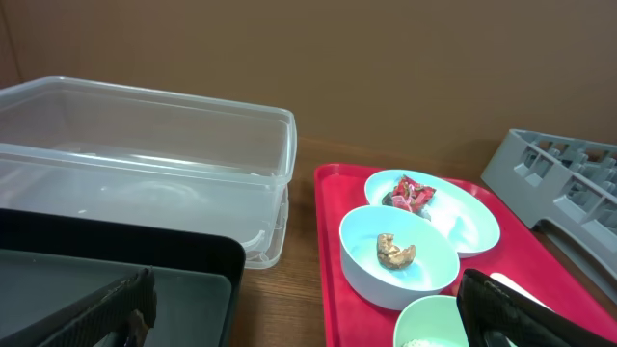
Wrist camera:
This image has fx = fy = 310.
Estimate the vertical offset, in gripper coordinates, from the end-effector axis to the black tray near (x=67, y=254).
Down 12.0 centimetres
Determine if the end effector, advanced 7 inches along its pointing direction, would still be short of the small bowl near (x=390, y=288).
No
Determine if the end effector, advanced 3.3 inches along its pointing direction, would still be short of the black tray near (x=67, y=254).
Yes
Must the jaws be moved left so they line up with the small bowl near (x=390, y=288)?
No
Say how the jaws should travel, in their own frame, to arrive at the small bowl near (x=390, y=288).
Right 7.2 centimetres, down 13.7 centimetres, forward 13.0 centimetres
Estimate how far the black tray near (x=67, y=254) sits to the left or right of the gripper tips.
Left 22.3 centimetres
